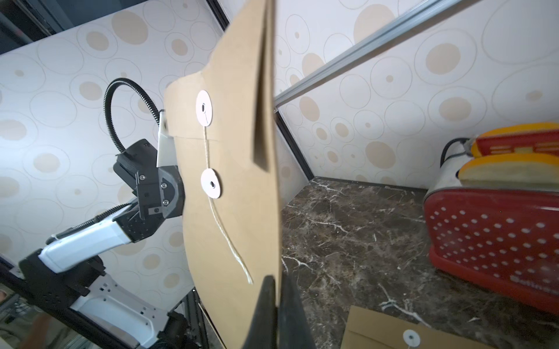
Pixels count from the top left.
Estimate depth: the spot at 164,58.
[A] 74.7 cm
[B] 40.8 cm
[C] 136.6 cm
A
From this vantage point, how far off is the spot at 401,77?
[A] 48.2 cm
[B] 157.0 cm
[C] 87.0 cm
A
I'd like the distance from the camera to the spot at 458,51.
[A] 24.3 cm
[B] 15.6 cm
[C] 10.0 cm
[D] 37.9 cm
D
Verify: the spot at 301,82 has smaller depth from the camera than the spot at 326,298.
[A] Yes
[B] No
B
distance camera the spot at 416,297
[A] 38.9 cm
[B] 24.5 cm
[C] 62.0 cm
A
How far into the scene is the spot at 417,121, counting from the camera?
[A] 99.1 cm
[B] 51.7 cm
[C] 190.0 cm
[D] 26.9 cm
B
